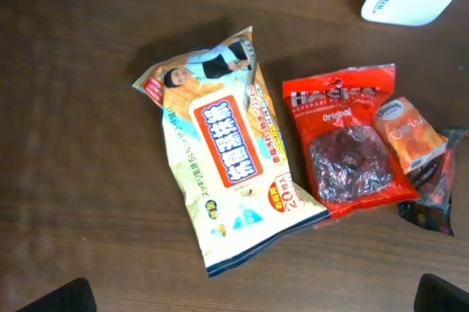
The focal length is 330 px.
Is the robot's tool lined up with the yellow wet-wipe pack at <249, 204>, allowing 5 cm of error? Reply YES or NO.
NO.

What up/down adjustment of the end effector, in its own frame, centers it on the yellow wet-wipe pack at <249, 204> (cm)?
Down 9.6 cm.

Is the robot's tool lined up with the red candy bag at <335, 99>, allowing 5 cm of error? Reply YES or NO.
NO.

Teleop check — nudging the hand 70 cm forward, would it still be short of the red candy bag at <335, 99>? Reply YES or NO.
NO.

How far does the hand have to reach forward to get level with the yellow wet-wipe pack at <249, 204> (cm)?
21.3 cm.

